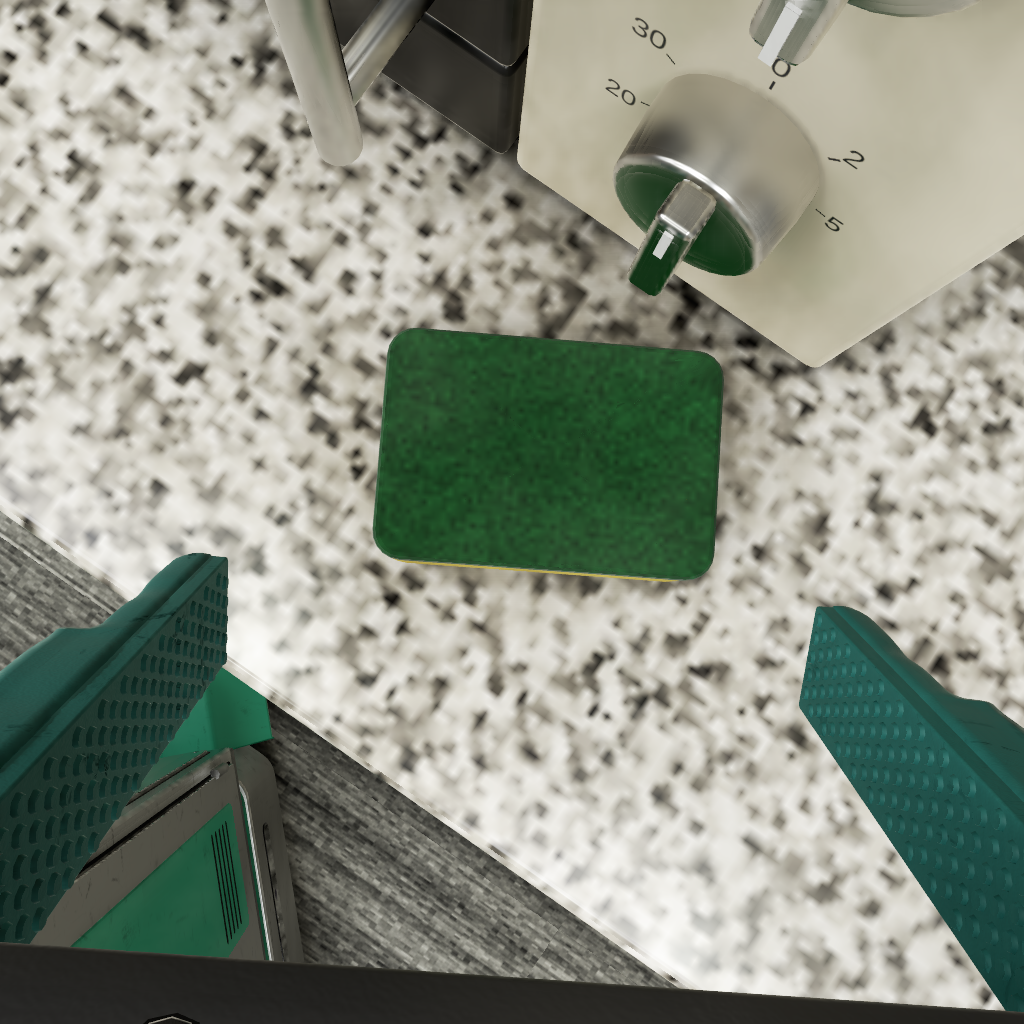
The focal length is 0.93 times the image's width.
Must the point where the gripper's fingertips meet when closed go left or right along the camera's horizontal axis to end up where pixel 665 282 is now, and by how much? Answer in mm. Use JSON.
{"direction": "right", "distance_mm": 32}

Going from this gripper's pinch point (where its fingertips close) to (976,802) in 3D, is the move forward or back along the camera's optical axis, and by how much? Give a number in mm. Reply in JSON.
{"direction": "back", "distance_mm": 71}

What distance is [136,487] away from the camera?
0.291m

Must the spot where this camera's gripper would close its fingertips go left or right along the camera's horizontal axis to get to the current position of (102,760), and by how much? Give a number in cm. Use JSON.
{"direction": "left", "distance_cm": 6.1}

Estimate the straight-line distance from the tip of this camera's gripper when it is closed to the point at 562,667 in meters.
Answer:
0.089

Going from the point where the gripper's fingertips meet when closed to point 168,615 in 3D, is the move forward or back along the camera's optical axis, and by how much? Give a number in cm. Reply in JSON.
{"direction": "back", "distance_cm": 4.0}

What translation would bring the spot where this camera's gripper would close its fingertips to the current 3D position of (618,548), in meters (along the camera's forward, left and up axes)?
(0.057, -0.027, 0.016)

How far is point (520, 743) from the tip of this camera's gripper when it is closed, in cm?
9.4

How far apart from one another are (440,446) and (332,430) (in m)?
0.048

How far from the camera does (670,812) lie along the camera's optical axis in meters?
0.290

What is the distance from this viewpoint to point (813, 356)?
0.277m

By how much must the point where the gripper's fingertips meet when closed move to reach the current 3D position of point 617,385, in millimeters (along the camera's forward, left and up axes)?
(60, -28, 61)

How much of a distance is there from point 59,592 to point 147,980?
113.1 cm

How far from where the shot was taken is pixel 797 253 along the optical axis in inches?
9.14

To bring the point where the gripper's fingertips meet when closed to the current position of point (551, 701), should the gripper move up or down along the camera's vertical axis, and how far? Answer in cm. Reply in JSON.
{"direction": "down", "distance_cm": 3.1}

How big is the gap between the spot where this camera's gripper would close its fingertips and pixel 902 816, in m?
0.083

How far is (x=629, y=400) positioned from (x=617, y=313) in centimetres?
4.7

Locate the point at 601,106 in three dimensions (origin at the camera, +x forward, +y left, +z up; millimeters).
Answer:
(228, -21, 96)

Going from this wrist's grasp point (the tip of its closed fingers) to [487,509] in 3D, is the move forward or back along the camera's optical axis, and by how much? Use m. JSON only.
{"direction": "forward", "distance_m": 0.056}

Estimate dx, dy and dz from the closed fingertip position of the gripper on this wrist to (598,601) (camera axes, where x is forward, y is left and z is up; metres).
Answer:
(0.087, -0.025, -0.001)
